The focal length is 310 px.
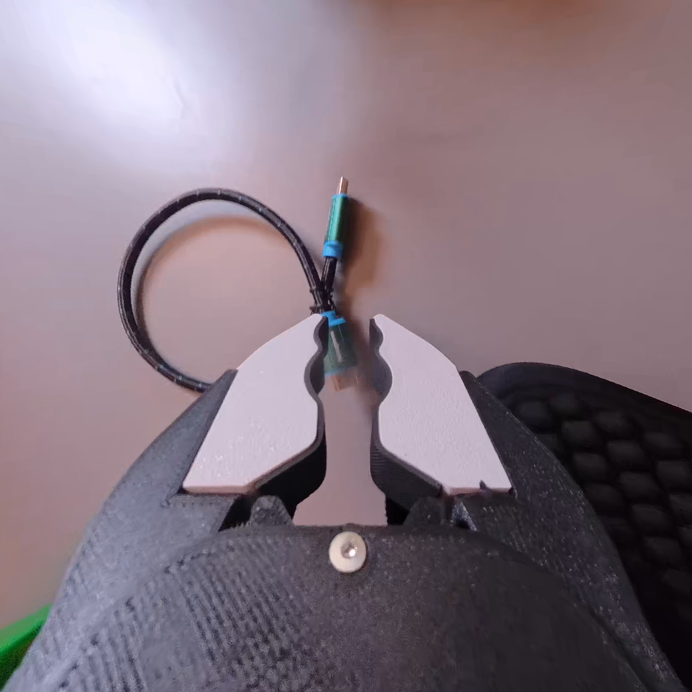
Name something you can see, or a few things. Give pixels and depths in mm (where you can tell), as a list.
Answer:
- short black braided cable [126,283]
- grey table [500,211]: 167 mm

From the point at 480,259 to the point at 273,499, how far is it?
0.161 meters

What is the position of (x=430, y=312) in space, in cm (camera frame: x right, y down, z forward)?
(4.8, -1.9, 17.5)

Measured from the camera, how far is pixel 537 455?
0.070 meters

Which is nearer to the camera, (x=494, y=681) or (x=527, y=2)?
(x=494, y=681)

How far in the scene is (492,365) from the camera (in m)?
0.171

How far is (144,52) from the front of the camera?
0.635 ft

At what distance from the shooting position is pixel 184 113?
0.192 m

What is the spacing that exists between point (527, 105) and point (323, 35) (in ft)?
0.403

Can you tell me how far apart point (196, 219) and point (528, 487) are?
21.4cm

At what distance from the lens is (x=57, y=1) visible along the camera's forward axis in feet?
0.659

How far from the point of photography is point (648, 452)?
0.471 feet

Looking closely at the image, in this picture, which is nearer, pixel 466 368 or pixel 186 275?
pixel 466 368

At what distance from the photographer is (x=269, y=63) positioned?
182mm

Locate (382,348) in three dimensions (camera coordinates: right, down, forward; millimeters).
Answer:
(12, 1, 104)

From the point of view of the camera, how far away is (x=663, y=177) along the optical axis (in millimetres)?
155

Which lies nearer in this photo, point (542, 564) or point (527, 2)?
point (542, 564)

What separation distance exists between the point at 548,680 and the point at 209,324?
0.200 meters
